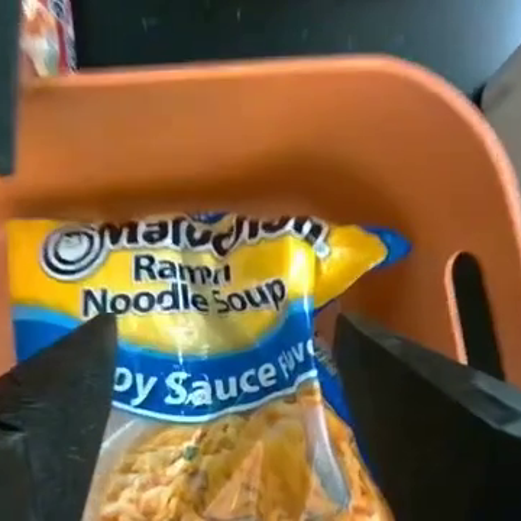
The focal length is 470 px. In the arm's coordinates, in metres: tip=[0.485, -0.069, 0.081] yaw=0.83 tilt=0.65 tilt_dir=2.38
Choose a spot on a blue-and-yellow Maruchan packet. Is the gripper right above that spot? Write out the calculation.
Blue-and-yellow Maruchan packet: pixel (229, 446)
Where the gripper would land: (228, 349)
Error right in the image ≈ 0.000 m
Error up in the image ≈ -0.025 m
Image right, in the arm's axes = (cos(yaw), sin(yaw)) = (cos(0.83), sin(0.83)) = (0.675, 0.738)
Image up, in the arm's axes = (-sin(yaw), cos(yaw)) = (-0.738, 0.675)
Move = error right · image right + error up · image up = 0.000 · (0.675, 0.738) + (-0.025) · (-0.738, 0.675) = (0.018, -0.017) m
New position = tip + move = (0.485, -0.069) + (0.018, -0.017) = (0.503, -0.086) m
Distance to move = √(0.018² + (-0.017)²) = 0.025 m
Lined up (within 0.02 m)? 0.025 ≥ 0.02, so no
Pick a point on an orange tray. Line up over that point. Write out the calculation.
Orange tray: pixel (345, 139)
Where the gripper would land: (228, 349)
Error right in the image ≈ 0.035 m
Error up in the image ≈ 0.060 m
Image right, in the arm's axes = (cos(yaw), sin(yaw)) = (cos(0.83), sin(0.83)) = (0.675, 0.738)
Image up, in the arm's axes = (-sin(yaw), cos(yaw)) = (-0.738, 0.675)
Move = error right · image right + error up · image up = 0.035 · (0.675, 0.738) + 0.060 · (-0.738, 0.675) = (-0.021, 0.066) m
New position = tip + move = (0.485, -0.069) + (-0.021, 0.066) = (0.464, -0.003) m
Distance to move = √((-0.021)² + 0.066²) = 0.069 m
Lined up before moving (within 0.02 m)? 0.069 ≥ 0.02, so no
